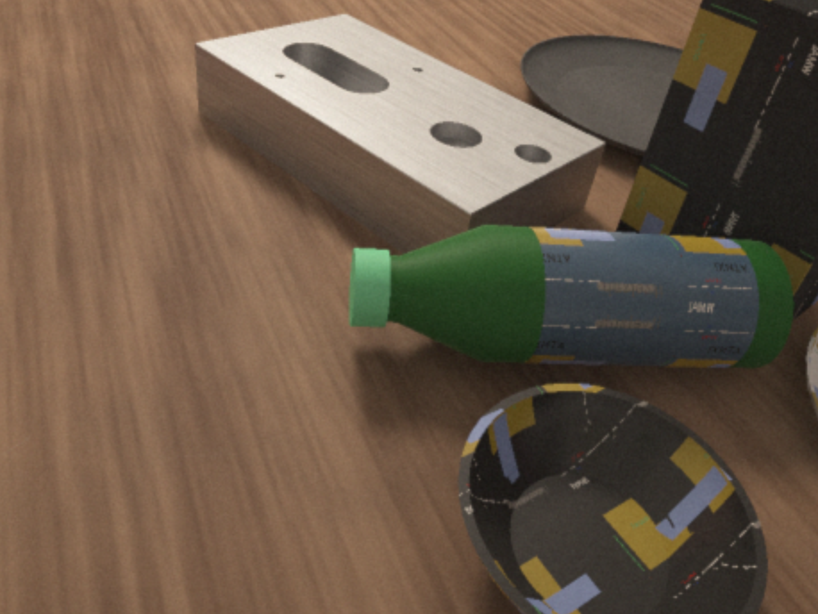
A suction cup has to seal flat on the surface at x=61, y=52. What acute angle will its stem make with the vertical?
roughly 0 degrees

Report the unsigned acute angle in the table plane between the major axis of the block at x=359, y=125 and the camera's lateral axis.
roughly 44 degrees

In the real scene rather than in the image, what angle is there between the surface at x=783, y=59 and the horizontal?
roughly 90 degrees

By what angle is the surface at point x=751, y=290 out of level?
roughly 38 degrees

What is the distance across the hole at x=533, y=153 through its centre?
roughly 2 cm

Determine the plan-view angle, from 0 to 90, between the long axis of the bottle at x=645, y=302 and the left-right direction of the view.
roughly 5 degrees

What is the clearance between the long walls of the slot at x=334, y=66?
roughly 3 cm

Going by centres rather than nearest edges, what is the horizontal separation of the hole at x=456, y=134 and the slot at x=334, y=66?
roughly 9 cm

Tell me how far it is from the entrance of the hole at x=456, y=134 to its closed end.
roughly 1 cm

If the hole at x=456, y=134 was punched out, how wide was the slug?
roughly 3 cm

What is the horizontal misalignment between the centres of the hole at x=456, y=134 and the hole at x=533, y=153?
roughly 4 cm

